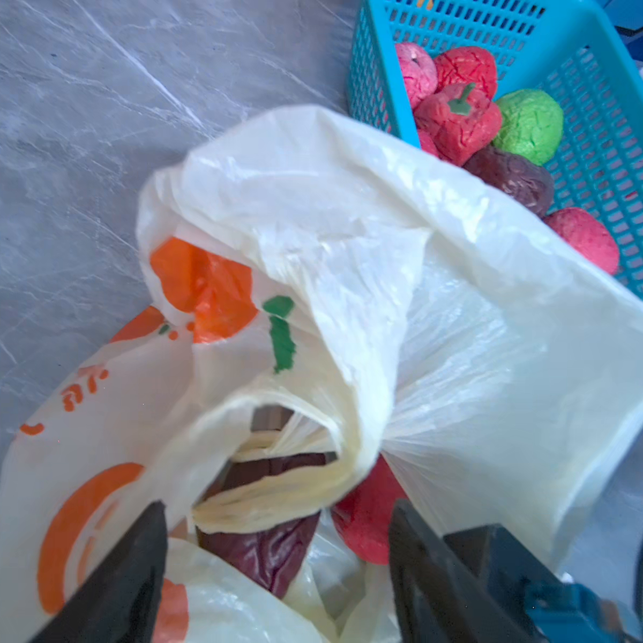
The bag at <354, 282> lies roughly 6 centimeters from the fingertips.
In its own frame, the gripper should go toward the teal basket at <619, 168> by 30 centimeters to the right and 5 centimeters up.
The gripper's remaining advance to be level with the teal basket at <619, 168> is 28 centimeters.
